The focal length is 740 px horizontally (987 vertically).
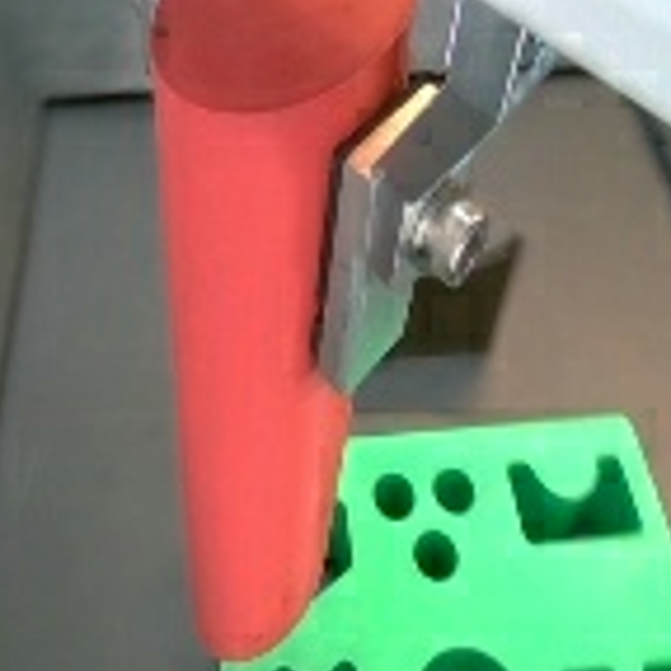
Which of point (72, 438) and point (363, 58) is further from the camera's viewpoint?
point (72, 438)

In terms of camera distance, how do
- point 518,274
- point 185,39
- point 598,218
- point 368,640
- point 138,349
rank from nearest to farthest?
point 185,39, point 368,640, point 138,349, point 518,274, point 598,218

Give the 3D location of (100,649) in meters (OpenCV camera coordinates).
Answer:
(-0.127, 0.128, 0.379)

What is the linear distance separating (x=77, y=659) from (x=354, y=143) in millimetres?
321

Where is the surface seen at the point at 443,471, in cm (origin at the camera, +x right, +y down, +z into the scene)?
(5.6, 5.5, 39.9)

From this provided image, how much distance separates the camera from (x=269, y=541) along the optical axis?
19.8cm

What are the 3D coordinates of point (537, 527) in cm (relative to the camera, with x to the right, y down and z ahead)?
(10.9, 8.0, 41.5)

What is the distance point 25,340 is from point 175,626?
0.638 feet

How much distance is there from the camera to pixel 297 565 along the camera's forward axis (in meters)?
0.214

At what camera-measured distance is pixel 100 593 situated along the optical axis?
0.395 meters

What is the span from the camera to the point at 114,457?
0.442m

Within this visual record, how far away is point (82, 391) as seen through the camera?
0.464 meters

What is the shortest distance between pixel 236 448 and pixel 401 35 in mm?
80

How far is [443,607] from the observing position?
0.358 m

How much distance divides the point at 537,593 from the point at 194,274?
273 millimetres

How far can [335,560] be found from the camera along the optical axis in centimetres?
40.6

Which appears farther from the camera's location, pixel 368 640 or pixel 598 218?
pixel 598 218

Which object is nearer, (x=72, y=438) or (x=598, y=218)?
(x=72, y=438)

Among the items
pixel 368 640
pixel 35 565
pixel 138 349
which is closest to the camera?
pixel 368 640

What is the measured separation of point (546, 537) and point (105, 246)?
33.5 cm

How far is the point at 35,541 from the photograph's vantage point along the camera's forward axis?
0.407 m

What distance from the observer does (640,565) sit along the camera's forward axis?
38.0cm

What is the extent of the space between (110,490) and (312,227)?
0.326 meters
